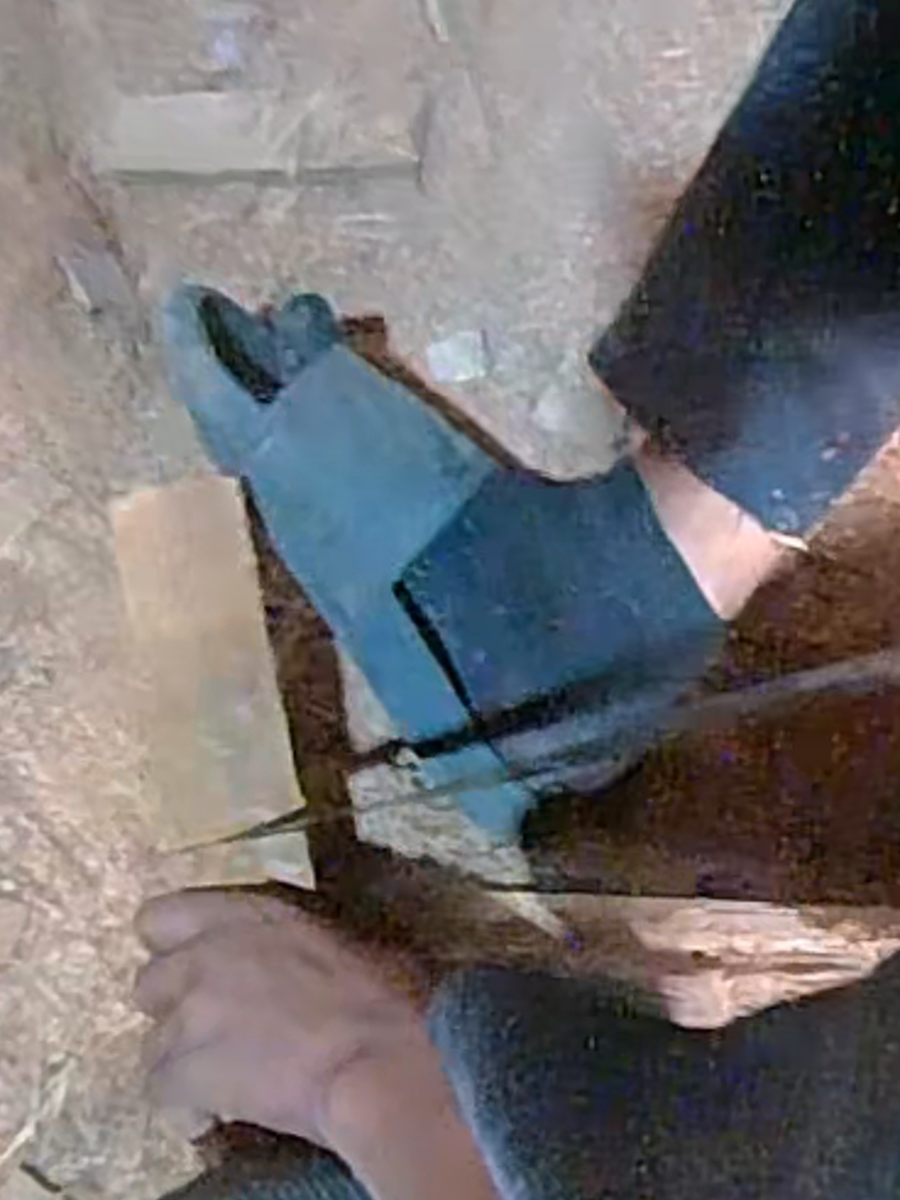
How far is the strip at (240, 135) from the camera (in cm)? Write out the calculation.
Edges: (92, 137), (425, 137)
Actual size ≈ 17.1 cm
Size in pixels = 425 - 92 = 333 px
Focal length ≈ 1400 px
Depth = focal length * actual size / size in pixels = 1400 * 17.1 / 333 = 71.9 cm
